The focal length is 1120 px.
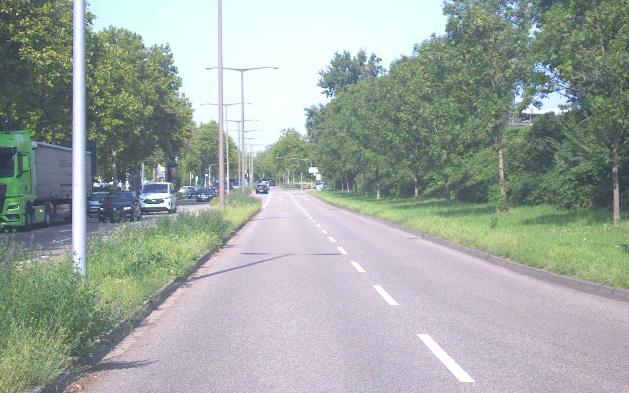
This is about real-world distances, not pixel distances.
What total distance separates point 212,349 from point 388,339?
6.54 ft

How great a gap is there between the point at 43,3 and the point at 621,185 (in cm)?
2261

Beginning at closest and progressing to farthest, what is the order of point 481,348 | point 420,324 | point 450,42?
point 481,348 → point 420,324 → point 450,42

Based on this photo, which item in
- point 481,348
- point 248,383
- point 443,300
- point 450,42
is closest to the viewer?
point 248,383

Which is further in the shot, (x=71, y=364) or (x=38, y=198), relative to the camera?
(x=38, y=198)

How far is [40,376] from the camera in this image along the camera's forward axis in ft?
23.8

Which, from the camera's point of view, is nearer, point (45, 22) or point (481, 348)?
point (481, 348)

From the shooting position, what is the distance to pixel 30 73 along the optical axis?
4276 centimetres

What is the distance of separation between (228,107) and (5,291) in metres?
37.4

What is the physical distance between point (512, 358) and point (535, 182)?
46.0m

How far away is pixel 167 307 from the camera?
14.2 metres

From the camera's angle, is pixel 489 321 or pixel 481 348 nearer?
pixel 481 348

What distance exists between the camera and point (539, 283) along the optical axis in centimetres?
2002

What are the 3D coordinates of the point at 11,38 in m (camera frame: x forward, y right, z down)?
(43.36, -11.61, -5.89)

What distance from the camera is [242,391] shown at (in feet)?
29.0

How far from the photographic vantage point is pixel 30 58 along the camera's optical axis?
41744 millimetres

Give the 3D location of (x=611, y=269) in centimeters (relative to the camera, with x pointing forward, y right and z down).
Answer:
(1850, 492, 125)

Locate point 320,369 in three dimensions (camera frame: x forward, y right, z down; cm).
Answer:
(1001, 7, 157)

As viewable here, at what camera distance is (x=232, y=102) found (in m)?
47.2

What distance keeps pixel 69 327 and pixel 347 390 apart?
87.9 inches

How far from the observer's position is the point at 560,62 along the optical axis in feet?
96.8

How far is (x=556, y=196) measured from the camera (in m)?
48.5

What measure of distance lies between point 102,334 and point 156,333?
3.41 metres
